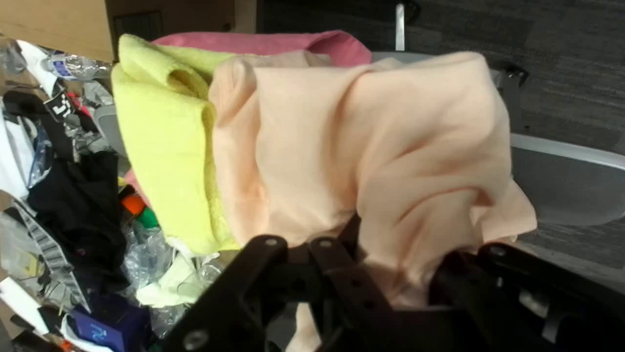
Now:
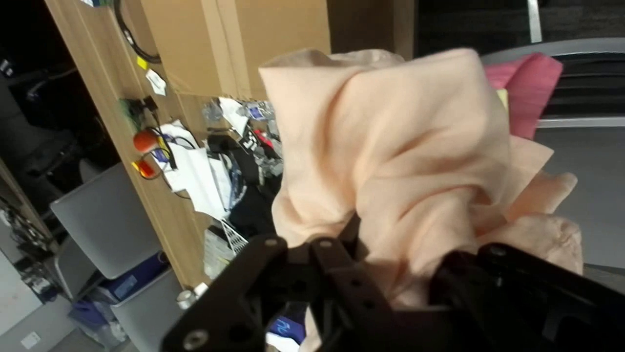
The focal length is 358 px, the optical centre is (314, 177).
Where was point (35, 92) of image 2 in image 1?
out of view
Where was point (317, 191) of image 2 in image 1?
moved
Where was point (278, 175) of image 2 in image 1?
[97, 153]
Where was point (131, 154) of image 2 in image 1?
out of view
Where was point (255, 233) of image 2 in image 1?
[56, 221]
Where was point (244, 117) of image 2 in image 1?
[50, 73]
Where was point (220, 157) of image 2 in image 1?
[20, 121]
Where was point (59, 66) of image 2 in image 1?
out of view
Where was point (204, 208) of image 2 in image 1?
[1, 185]
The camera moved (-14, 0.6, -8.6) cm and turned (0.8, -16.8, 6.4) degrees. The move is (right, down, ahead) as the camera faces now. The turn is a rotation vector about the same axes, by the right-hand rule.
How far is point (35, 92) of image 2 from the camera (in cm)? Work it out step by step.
Match in image 1: out of view, so can't triangulate
Depth by eye: about 233.7 cm
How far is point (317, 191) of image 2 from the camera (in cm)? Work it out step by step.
Match in image 1: it moved, so can't triangulate
Depth by eye: about 15.4 cm
